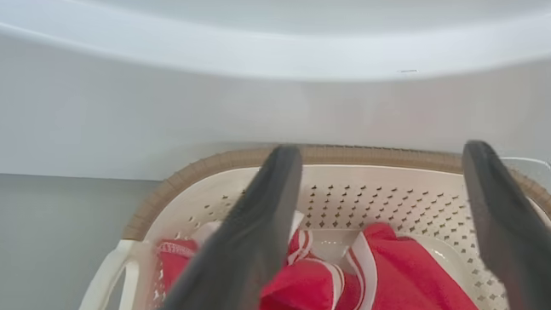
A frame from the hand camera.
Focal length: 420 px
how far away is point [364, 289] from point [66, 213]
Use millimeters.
262

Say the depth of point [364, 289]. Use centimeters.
28.1

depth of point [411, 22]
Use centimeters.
17.4

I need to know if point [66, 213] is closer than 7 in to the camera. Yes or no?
No

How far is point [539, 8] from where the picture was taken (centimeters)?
14.8

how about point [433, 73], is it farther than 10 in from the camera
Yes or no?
No

